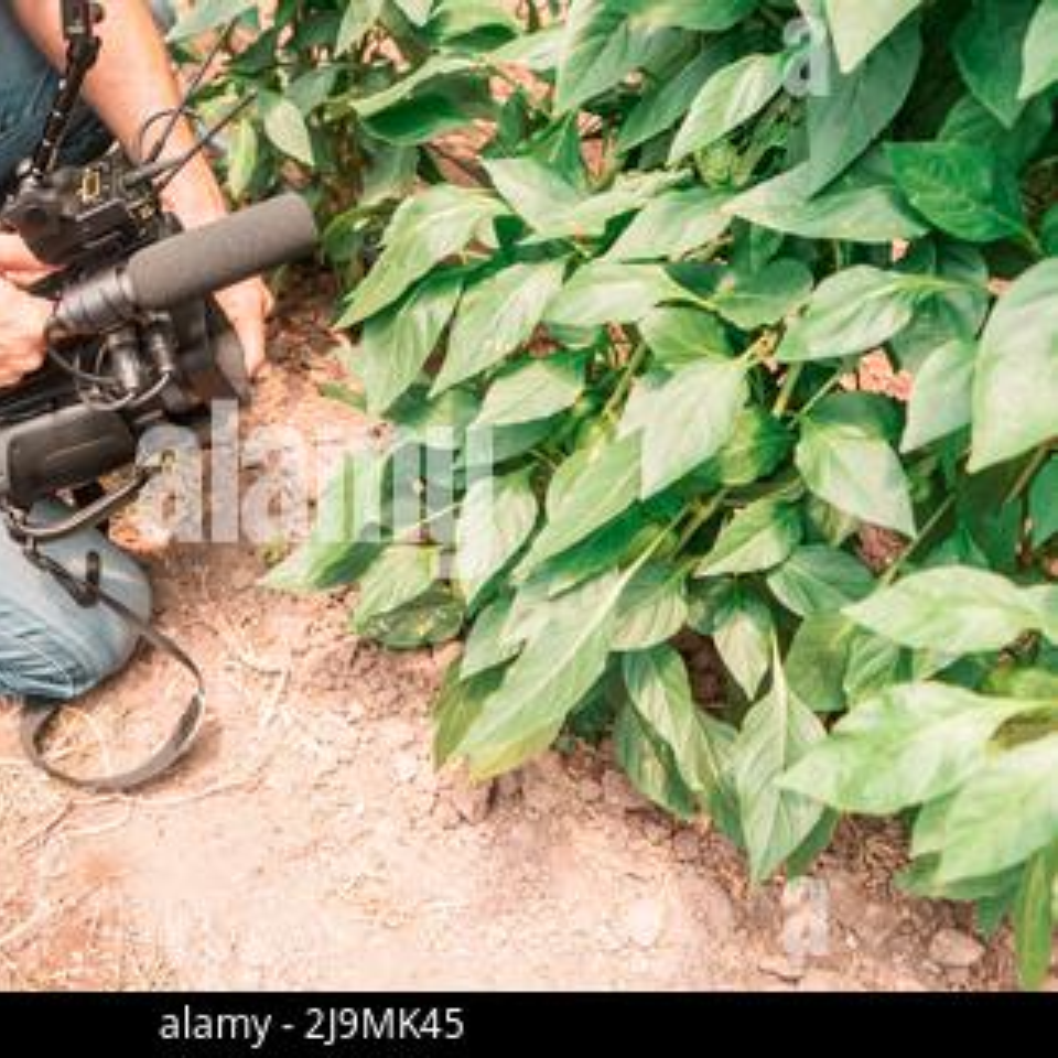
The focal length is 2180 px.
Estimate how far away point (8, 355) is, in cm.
155.7
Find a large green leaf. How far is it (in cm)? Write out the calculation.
Pixel: (904, 748)
Endpoints: (788, 788), (1029, 702)
Span in pixels = sqrt((1029 - 788)^2 + (788 - 702)^2) = 256 px
True span: about 14.5 cm
Depth = focal length * true span / span in pixels = 2180 * 14.5 / 256 = 123.5 cm
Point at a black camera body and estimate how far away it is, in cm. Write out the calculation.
Pixel: (94, 365)
Endpoints: (57, 494), (130, 170)
Span in pixels = sqrt((130 - 57)^2 + (494 - 170)^2) = 332 px
True span: about 23.9 cm
Depth = focal length * true span / span in pixels = 2180 * 23.9 / 332 = 156.9 cm
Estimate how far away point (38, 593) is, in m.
1.78
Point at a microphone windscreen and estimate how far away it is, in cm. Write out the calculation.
Pixel: (223, 252)
Endpoints: (130, 285), (312, 219)
Span in pixels = sqrt((312 - 130)^2 + (285 - 219)^2) = 194 px
True span: about 13.0 cm
Depth = focal length * true span / span in pixels = 2180 * 13.0 / 194 = 146.1 cm
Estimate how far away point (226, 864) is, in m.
1.67
